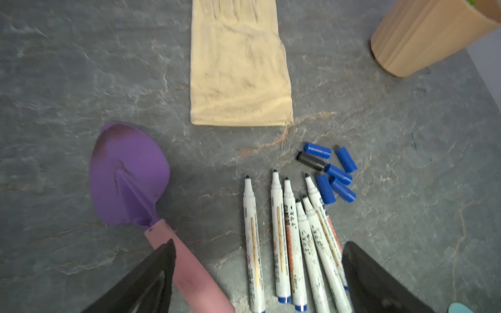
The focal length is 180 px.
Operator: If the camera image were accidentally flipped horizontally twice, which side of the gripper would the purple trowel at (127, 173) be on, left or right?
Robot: Left
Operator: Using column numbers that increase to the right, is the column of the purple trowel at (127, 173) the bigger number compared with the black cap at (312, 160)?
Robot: No
